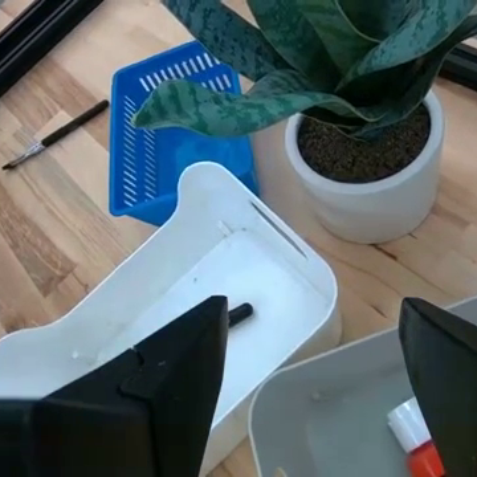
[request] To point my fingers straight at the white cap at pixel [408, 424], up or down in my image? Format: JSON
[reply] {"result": "down"}
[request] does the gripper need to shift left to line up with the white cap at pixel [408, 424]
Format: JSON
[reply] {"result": false}
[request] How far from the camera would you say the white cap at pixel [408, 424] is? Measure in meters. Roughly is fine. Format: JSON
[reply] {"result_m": 0.23}
